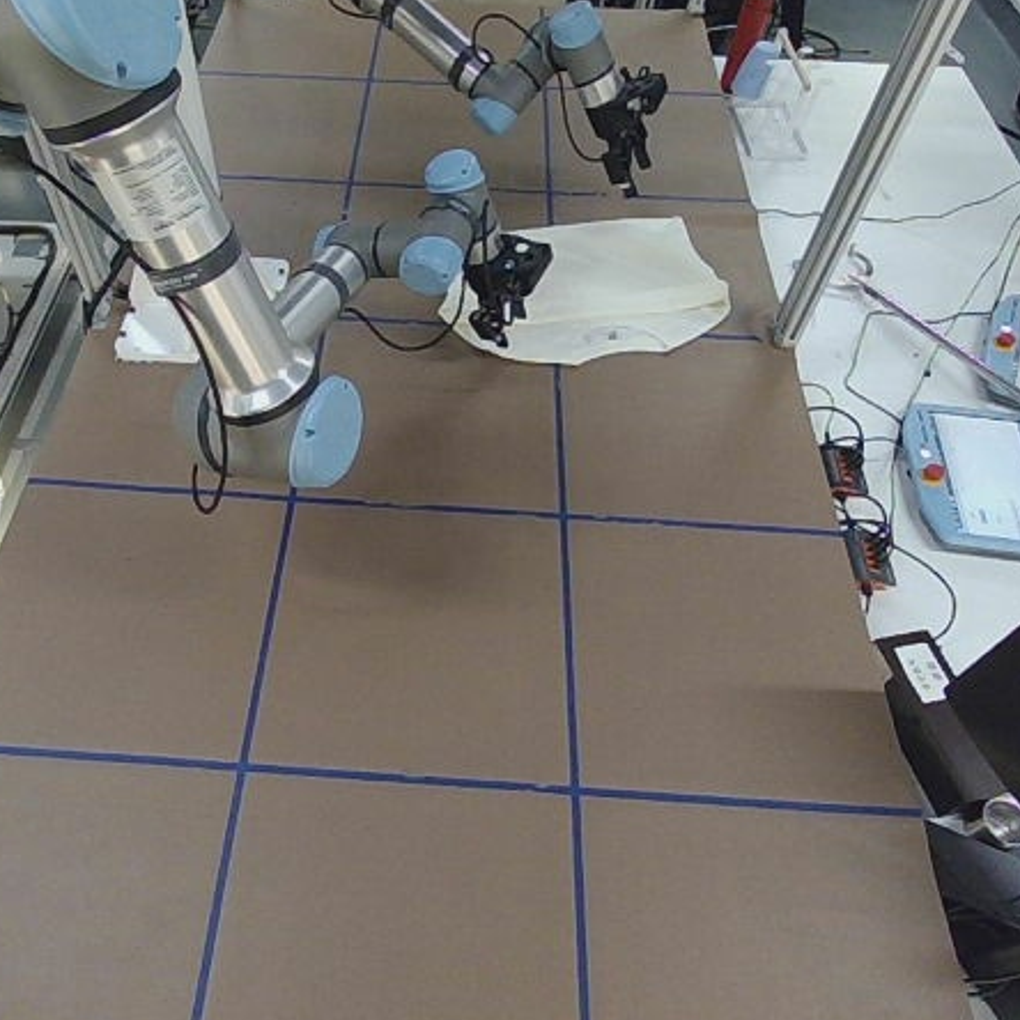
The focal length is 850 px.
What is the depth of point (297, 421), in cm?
83.8
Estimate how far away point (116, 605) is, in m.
1.15
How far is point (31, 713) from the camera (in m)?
1.06
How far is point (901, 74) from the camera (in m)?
1.06
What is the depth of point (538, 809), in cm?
99.2
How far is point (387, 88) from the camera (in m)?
1.93
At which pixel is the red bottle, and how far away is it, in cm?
(750, 26), 197.8 cm
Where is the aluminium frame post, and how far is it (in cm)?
(876, 159), 114.0 cm
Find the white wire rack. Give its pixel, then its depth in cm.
(770, 122), 200.9 cm
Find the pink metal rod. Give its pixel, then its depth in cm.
(998, 373), 150.2 cm
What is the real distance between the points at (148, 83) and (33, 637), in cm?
74.7
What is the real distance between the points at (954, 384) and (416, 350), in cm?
97.7
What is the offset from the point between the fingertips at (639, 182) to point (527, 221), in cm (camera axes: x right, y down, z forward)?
-19.5, 4.3, 7.9
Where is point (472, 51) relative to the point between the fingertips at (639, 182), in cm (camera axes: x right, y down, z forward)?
-31.9, -16.3, -13.8
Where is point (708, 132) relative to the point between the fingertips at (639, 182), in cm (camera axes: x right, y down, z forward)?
22.2, -21.8, 26.8
